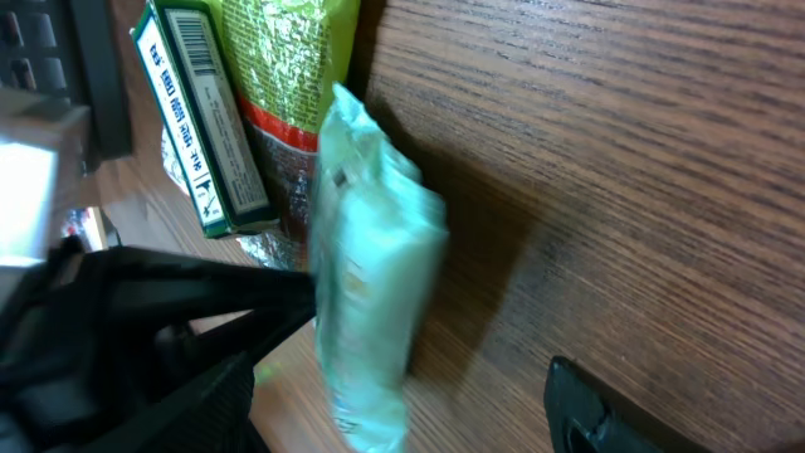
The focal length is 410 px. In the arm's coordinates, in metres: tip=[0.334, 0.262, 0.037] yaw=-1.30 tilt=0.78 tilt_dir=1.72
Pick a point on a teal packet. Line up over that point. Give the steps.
Teal packet: at (379, 234)
Where the gripper would land: (510, 298)
Offset right in the picture: about -0.027 m
Offset up in the picture: about 0.022 m
Picture right, in the arm's axes = (cos(yaw), sin(yaw)) = (cos(-1.30), sin(-1.30)) = (0.267, -0.964)
Picture up, in the arm's axes = (-sin(yaw), cos(yaw)) = (0.964, 0.267)
Move = offset right * picture right + offset up * picture up = -0.027 * (0.267, -0.964) + 0.022 * (0.964, 0.267) = (0.014, 0.032) m
New position = tip + move = (0.334, 0.262) + (0.014, 0.032) = (0.348, 0.294) m
Distance to move = sqrt(0.014^2 + 0.032^2) = 0.035 m
Lined up before moving (within 0.02 m)? 0.035 >= 0.02, so no
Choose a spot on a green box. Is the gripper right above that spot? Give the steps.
Green box: at (174, 35)
Where the gripper would land: (510, 298)
Offset right in the picture: about -0.129 m
Offset up in the picture: about 0.080 m
Picture right, in the arm's axes = (cos(yaw), sin(yaw)) = (cos(-1.30), sin(-1.30)) = (0.267, -0.964)
Picture up, in the arm's axes = (-sin(yaw), cos(yaw)) = (0.964, 0.267)
Move = offset right * picture right + offset up * picture up = -0.129 * (0.267, -0.964) + 0.080 * (0.964, 0.267) = (0.043, 0.146) m
New position = tip + move = (0.334, 0.262) + (0.043, 0.146) = (0.377, 0.408) m
Distance to move = sqrt(0.043^2 + 0.146^2) = 0.152 m
Lined up (within 0.02 m)? 0.152 >= 0.02, so no
